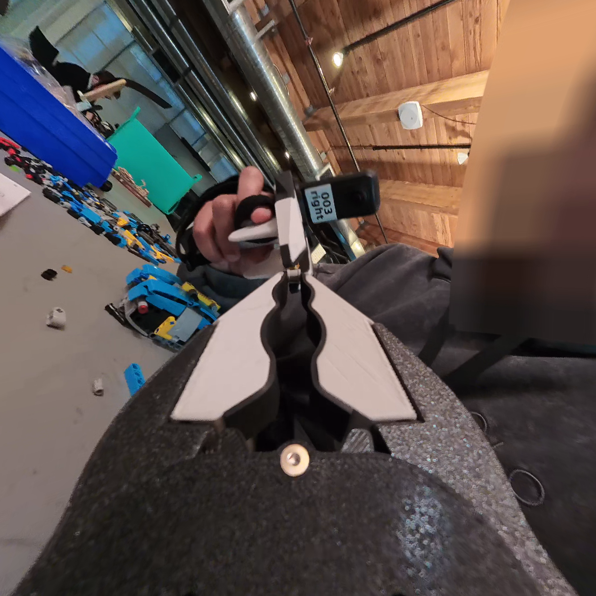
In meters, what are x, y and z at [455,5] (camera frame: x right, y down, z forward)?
(1.254, -2.325, 1.987)

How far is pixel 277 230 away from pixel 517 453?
27.1 centimetres

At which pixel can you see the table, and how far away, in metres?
[48,419], 0.127 metres

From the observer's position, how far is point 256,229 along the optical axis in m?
0.19

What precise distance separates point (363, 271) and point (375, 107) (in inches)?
135.26

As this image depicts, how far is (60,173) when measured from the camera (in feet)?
1.50

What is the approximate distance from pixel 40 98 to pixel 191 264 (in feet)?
1.48

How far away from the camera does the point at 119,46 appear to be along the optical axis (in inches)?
182.54

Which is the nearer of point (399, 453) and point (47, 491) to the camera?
point (399, 453)

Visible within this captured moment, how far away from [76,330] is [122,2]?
709.1 cm

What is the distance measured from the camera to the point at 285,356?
410mm

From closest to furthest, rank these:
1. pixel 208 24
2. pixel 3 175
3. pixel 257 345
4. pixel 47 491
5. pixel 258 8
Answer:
pixel 257 345, pixel 47 491, pixel 3 175, pixel 258 8, pixel 208 24

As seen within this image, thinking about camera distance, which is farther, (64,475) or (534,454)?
(534,454)

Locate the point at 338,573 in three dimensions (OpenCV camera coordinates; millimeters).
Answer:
(6, 42, 38)

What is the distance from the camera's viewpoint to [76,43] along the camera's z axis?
170.13 inches

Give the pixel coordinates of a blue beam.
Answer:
(135, 377)

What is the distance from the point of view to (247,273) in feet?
0.71

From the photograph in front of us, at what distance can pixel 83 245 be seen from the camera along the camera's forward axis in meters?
0.32

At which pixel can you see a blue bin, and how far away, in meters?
(48, 129), 0.433 meters

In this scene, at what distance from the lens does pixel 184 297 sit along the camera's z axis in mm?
265
